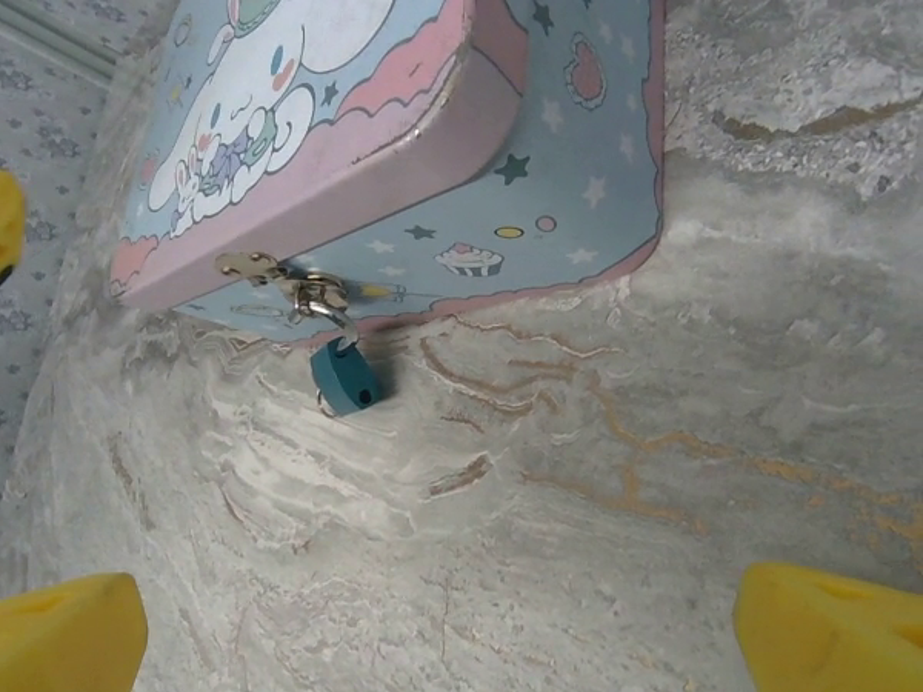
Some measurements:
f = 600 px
What is the projected distance from the fingertips to the padlock seen at (x=349, y=380) along the approach direction? 107 millimetres
How much should the hand move up or down, in its own frame, to line up with the hasp seen at (x=296, y=286)? 21 millimetres up
Is the hasp seen at (x=296, y=286) leftwards compared to the claw? yes
is the padlock seen at (x=349, y=380) on the gripper's right side no
From the fingertips, how far forward (along the gripper axis) is the hasp seen at (x=296, y=286)? 90 millimetres
